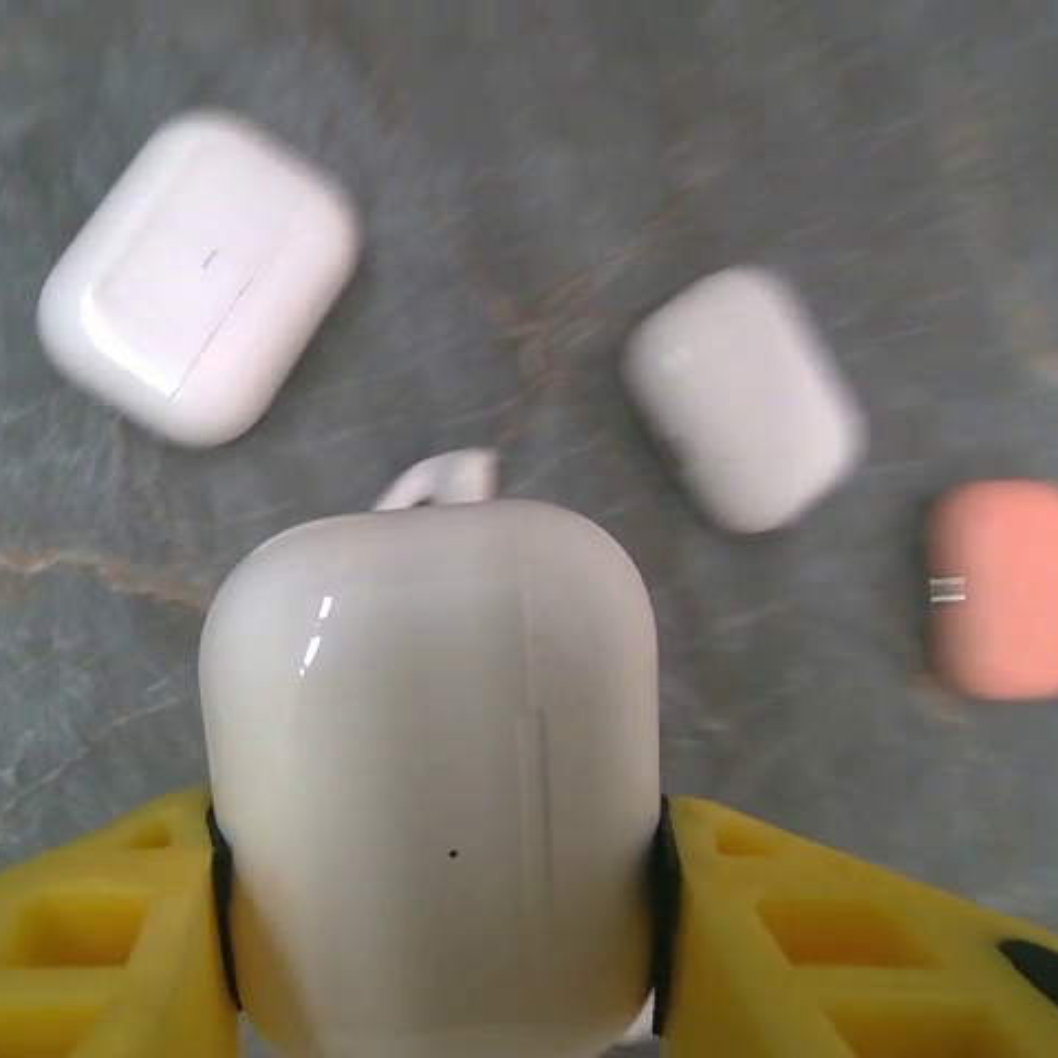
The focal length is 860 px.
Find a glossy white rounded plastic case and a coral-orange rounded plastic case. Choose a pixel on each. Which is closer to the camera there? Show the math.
Glossy white rounded plastic case: at (430, 748), depth ≈ 7.6 cm
Coral-orange rounded plastic case: at (1010, 591), depth ≈ 22.4 cm
Compare the depths: 7.6 < 22.4
Closer: glossy white rounded plastic case
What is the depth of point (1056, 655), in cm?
22.7
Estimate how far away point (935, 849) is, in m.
0.233
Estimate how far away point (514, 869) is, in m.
0.078
